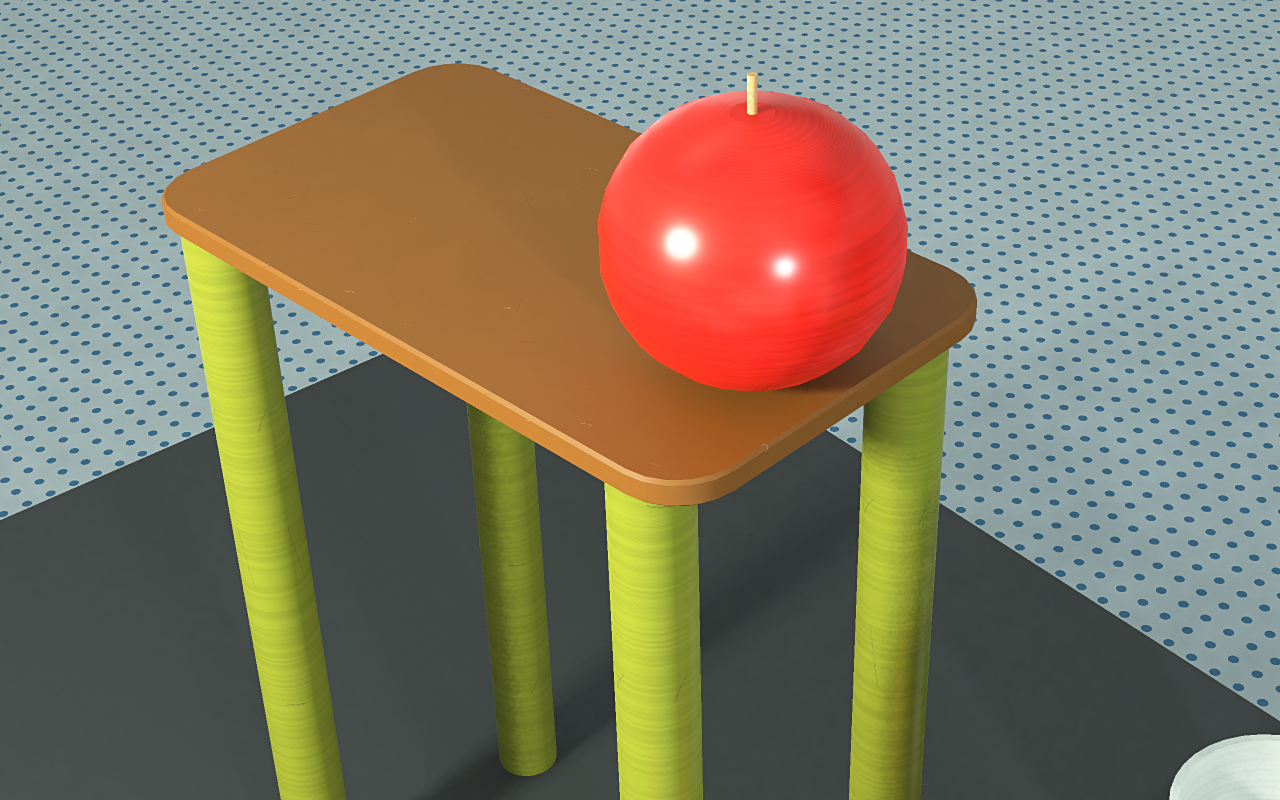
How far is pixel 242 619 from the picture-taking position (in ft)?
3.084

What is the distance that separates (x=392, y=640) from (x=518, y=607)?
0.139m

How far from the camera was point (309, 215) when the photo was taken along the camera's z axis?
0.623m

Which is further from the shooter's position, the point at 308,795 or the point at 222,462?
the point at 308,795

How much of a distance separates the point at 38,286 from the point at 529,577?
1.846 meters

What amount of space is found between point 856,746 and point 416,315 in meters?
0.213

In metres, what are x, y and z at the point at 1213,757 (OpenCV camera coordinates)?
(0.199, 0.124, 0.731)

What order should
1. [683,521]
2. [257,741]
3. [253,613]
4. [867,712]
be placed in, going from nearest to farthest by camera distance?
1. [683,521]
2. [867,712]
3. [253,613]
4. [257,741]

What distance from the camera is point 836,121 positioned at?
1.698ft

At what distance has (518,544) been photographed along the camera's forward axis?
787 millimetres

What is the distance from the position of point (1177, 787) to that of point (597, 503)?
0.360 meters

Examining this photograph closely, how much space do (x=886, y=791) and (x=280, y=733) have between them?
0.215 m

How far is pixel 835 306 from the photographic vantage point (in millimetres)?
504

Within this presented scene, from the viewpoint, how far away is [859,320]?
512 mm

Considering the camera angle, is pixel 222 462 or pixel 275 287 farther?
pixel 222 462

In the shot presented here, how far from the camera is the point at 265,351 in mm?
655

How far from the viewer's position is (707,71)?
9.593ft

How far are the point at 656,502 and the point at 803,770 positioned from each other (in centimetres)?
36.5

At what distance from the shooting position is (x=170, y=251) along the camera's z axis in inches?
100.92

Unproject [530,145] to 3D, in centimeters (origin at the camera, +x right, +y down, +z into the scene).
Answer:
(-3.4, -7.9, 65.5)

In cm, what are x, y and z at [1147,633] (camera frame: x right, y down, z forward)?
(46.7, 21.5, 194.0)

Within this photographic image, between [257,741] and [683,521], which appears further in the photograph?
[257,741]

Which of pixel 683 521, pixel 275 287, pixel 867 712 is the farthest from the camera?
pixel 867 712
